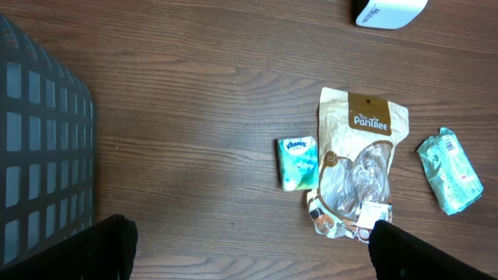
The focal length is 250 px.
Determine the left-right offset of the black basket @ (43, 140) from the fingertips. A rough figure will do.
17 cm left, roughly.

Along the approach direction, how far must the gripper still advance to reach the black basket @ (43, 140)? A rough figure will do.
Looks like 11 cm.

